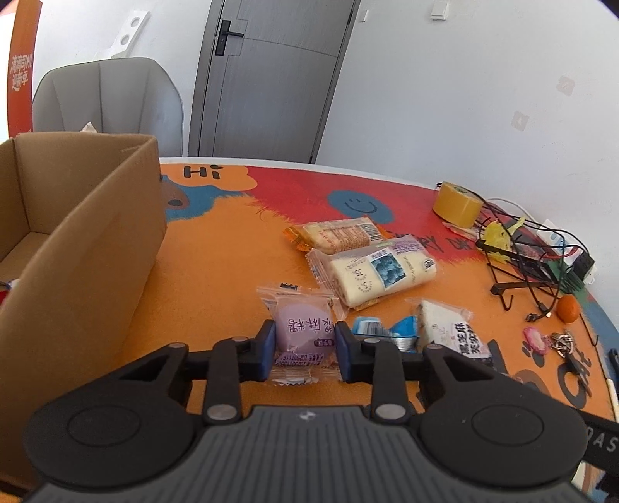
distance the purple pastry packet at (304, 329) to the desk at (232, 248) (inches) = 5.2
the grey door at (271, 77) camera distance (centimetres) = 147.7
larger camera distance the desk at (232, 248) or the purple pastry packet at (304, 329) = desk
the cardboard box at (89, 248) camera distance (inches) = 3.6
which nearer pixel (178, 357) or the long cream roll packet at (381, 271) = pixel (178, 357)
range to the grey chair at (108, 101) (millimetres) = 559
